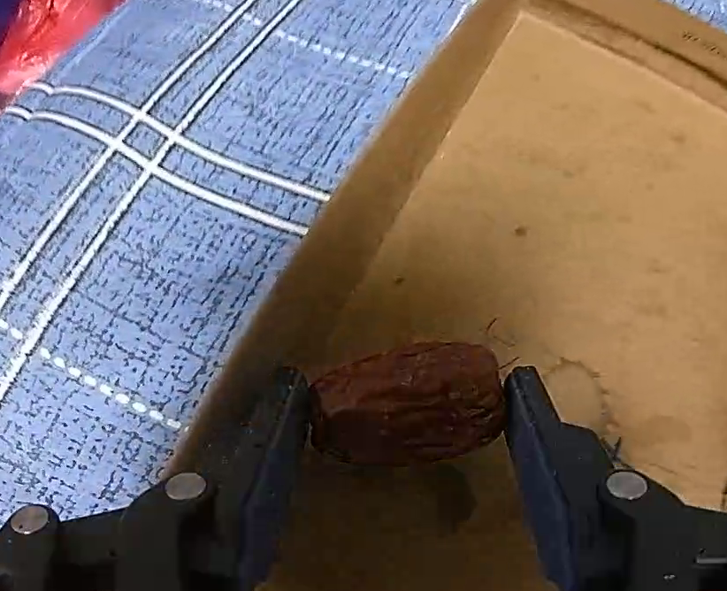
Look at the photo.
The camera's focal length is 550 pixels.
The direct distance between the point at [693, 306] and the dark red-brown wrinkled dried date at pixel [406, 415] works out to 12cm.
The estimated distance from the white plaid grid at pixel [126, 137] to the point at [71, 395] is 9cm.
The white plaid grid at pixel [126, 137] appears at a camera distance of 17cm.
The distance from the point at [453, 493] to the point at [703, 156] is 18cm.
The vector from the point at [501, 588] to the point at [726, 339] has a length of 12cm.
The z-distance from the camera to the dark red-brown wrinkled dried date at pixel [406, 415] is 11cm.
The point at [501, 588] lies at roughly 12cm from the camera.
